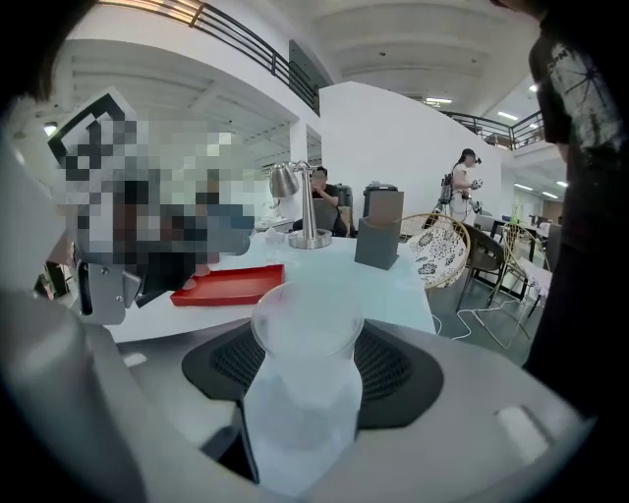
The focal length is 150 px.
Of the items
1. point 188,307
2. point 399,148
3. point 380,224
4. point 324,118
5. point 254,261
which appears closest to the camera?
point 188,307

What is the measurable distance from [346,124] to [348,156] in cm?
73.6

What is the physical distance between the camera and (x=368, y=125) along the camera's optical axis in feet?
7.798

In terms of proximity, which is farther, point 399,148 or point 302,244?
point 399,148

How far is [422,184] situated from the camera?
2.296 meters

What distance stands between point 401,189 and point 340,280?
3.003 m

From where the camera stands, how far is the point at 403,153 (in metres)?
2.278

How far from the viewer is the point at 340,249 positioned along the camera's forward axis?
42.4 cm

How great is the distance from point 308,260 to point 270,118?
3.433 meters

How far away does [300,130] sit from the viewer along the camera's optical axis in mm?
2268

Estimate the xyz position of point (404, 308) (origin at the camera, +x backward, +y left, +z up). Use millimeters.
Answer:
(-177, -125, -84)

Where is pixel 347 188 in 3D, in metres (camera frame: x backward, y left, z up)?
(-2.451, -0.599, 1.043)

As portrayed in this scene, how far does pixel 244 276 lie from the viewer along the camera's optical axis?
279 mm

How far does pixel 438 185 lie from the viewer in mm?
2163

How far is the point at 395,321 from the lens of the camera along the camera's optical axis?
160mm

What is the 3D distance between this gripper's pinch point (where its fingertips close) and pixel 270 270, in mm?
206

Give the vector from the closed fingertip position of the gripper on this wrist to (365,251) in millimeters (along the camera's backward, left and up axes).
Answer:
(-205, -120, 46)

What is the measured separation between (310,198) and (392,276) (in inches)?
12.69

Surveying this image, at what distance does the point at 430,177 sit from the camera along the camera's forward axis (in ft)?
7.182

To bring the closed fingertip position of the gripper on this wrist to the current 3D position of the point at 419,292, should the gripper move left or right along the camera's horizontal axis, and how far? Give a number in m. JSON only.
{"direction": "right", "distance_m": 0.177}

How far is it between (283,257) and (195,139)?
3.933 metres

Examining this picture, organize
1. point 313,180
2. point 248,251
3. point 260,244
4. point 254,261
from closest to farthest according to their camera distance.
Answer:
point 254,261 < point 248,251 < point 260,244 < point 313,180

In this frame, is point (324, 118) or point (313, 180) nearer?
point (313, 180)

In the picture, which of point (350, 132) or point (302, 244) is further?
point (350, 132)

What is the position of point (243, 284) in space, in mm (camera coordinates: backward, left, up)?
(-256, 129, -68)

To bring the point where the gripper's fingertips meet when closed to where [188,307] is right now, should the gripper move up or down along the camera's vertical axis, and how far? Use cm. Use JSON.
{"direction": "down", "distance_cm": 4.3}

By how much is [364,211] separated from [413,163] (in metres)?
1.393
